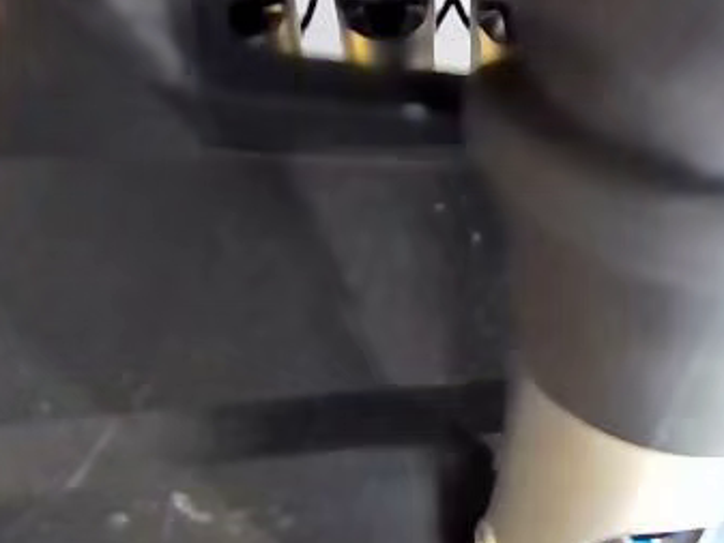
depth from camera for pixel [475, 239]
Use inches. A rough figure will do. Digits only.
5
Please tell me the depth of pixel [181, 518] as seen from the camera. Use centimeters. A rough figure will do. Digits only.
11
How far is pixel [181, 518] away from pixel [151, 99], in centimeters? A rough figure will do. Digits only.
9
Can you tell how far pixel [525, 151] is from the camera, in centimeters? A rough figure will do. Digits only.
6
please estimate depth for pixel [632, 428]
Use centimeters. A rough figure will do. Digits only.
6
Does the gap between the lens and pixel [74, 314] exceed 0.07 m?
Yes
